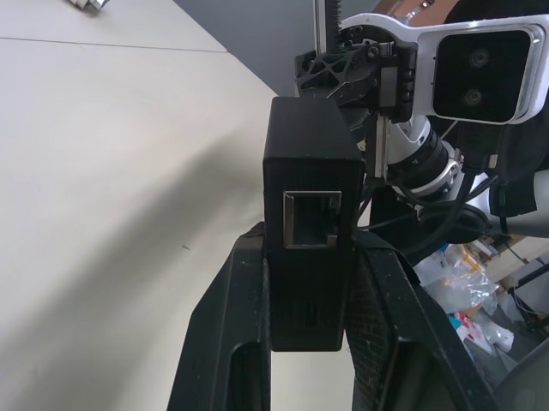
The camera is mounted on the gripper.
The depth of the point at x=321, y=340 is 88 mm.
From the lens, the point at x=5, y=101 is about 217 mm away.
The photo places the point at x=33, y=272 at a depth of 160 mm.
Between the point at x=169, y=145 and the point at x=244, y=142, the one lying at greater depth is the point at x=244, y=142.
As far as I can tell, the point at x=301, y=124 is 87 mm from the camera.
The segment joining the point at x=311, y=255 and the point at x=244, y=142 has a length of 339 mm.
distance from the point at x=5, y=101 to the point at x=321, y=340 is roughly 250 mm
From the point at x=33, y=272 to the point at x=169, y=145 it is 169 mm.
